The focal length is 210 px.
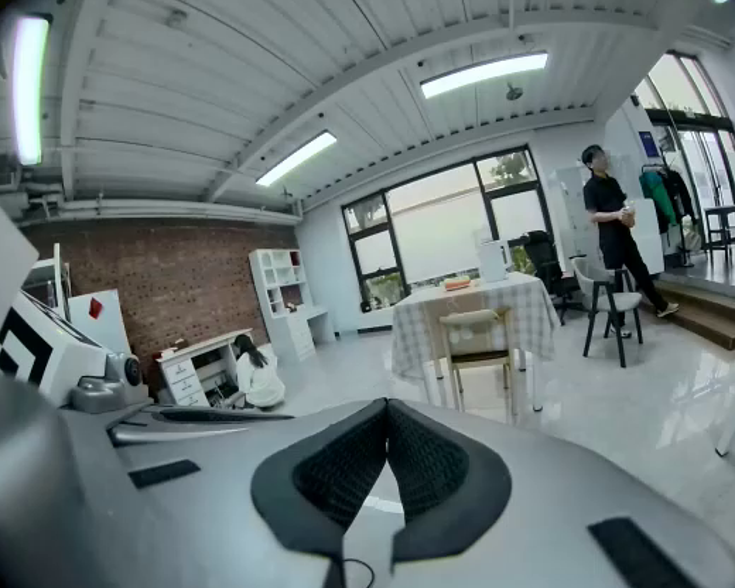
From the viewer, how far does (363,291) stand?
425.3 cm

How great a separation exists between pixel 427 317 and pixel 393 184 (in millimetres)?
3240

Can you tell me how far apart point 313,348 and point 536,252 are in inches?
142.87

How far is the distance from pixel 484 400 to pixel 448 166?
349.1 centimetres

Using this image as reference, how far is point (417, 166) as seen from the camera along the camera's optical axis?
3.159 metres

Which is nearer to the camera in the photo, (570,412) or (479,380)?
(570,412)

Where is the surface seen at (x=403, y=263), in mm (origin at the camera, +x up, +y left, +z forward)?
(559, -652, 3818)

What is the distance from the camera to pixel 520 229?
108.58 inches

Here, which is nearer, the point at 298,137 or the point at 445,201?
the point at 298,137

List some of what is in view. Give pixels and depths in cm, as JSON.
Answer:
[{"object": "chair", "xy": [479, 344], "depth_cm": 103.4}]

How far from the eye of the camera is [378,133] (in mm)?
2491

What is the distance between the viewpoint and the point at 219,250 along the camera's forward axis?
301.6 cm

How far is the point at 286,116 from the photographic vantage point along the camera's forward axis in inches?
69.73

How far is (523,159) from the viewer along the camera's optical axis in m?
2.514

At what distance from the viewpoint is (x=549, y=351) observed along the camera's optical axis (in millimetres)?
801

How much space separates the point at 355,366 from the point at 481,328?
1.835 meters

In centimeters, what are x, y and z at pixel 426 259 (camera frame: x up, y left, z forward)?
(61.5, -102.3, 361.5)

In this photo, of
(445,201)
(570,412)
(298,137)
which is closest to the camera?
(570,412)
